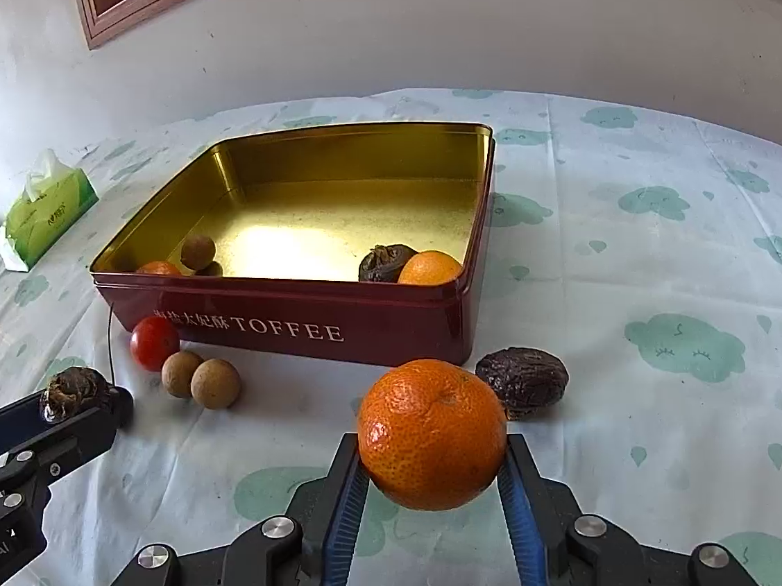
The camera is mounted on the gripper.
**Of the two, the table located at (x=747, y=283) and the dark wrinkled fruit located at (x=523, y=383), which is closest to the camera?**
The dark wrinkled fruit.

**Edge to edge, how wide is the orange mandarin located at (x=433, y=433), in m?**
0.038 meters.

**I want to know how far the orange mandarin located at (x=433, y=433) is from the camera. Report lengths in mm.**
99 millimeters.

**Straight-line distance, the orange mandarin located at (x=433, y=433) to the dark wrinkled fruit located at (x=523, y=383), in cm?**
6.8 centimeters.

